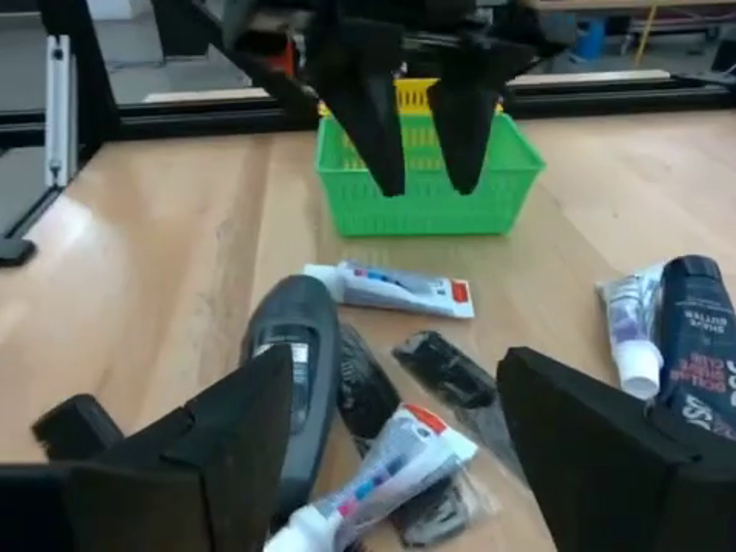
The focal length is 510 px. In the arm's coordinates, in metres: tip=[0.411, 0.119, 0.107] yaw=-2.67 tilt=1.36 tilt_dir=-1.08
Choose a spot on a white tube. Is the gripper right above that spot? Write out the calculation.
White tube: at (374, 469)
Spot straight below the gripper: below the image
Error right in the image ≈ -0.006 m
Error up in the image ≈ 0.039 m
Image right, in the arm's axes = (cos(yaw), sin(yaw)) = (cos(-2.67), sin(-2.67)) = (-0.891, -0.454)
Image up, in the arm's axes = (-sin(yaw), cos(yaw)) = (0.454, -0.891)
Move = error right × image right + error up × image up = -0.006 × (-0.891, -0.454) + 0.039 × (0.454, -0.891) = (0.023, -0.032) m
Target = tip + move = (0.411, 0.119) + (0.023, -0.032) = (0.434, 0.087) m
Length of the move = √(0.023² + (-0.032)²) = 0.039 m
Lined up (within 0.02 m)? 0.039 ≥ 0.02, so no
